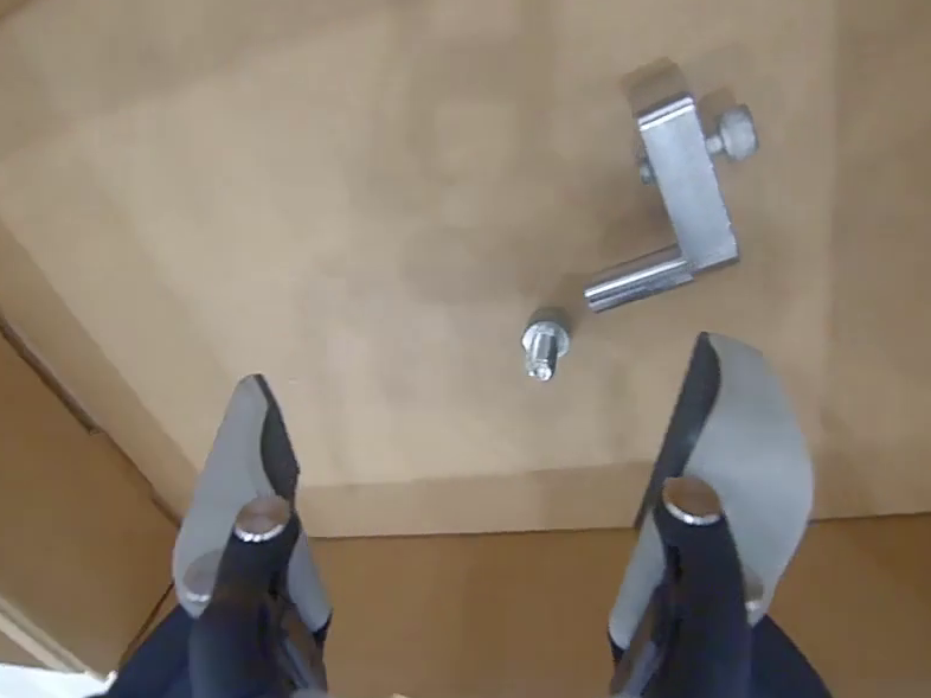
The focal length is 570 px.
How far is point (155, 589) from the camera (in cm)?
23.3
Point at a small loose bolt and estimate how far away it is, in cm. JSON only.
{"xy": [546, 343], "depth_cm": 14.9}
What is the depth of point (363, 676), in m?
0.185
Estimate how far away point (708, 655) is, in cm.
6.9
